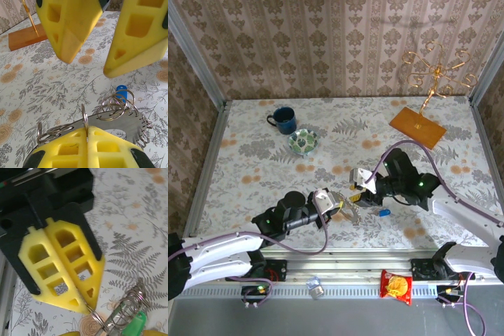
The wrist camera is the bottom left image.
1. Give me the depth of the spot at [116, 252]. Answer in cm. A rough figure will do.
33 cm.
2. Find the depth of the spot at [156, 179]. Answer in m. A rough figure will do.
0.44 m.
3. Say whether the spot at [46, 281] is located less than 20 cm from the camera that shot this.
Yes.
